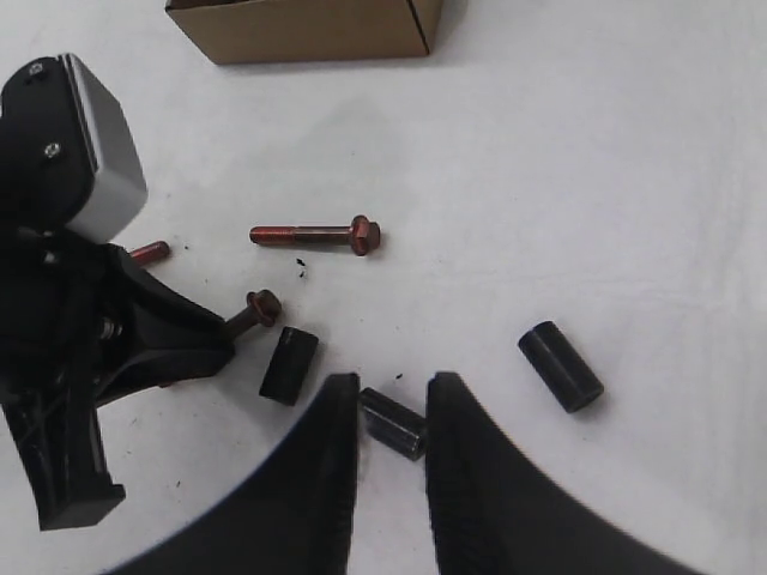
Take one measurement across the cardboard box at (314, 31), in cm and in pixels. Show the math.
Physical size: about 15.1 cm
Opposite edges: (183, 31), (435, 31)
Size in the image = 435 - 183 = 252 px
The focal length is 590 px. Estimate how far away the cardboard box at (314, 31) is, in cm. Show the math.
Distance = focal length * physical size / size in the image = 590 * 15.1 / 252 = 35.4 cm
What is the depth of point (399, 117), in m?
0.316
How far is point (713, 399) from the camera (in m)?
0.222
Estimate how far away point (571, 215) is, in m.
0.266
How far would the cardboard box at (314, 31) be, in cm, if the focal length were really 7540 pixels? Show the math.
Distance = focal length * physical size / size in the image = 7540 * 15.1 / 252 = 451.8 cm
